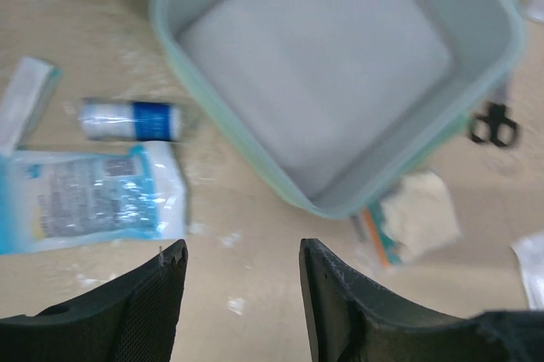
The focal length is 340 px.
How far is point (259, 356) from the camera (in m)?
0.349
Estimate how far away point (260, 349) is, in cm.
34.8
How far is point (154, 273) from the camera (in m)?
0.103
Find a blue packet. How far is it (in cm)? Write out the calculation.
Pixel: (71, 200)
Edges: (82, 153), (88, 243)
Size in the image = sqrt((88 - 82)**2 + (243 - 153)**2) = 90 px
Physical size ~ 8.1 cm
Distance from the camera = focal length * physical size / size in the image = 340 * 8.1 / 90 = 30.6 cm
